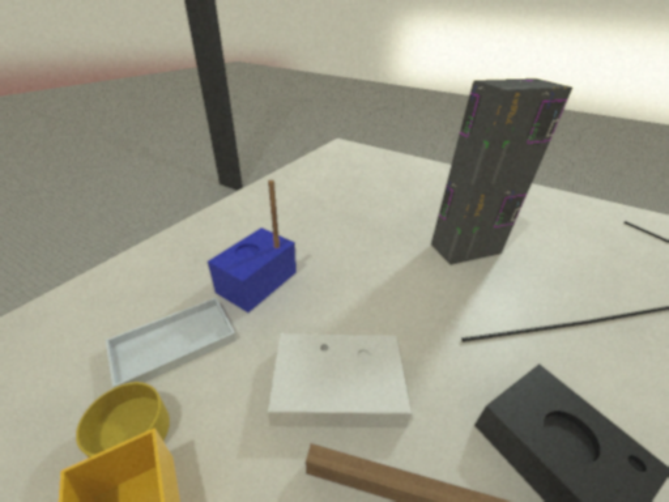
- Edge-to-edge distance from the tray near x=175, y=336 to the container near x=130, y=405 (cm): 1
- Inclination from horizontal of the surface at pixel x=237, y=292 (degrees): 90
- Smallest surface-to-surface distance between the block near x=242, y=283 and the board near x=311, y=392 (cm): 5
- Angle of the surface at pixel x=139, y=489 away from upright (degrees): 90
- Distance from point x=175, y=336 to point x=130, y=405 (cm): 6
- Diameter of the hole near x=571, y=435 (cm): 3
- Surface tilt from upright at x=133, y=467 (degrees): 0
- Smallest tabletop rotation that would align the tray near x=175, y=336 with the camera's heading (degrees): 54
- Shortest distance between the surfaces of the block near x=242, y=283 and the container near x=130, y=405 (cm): 9
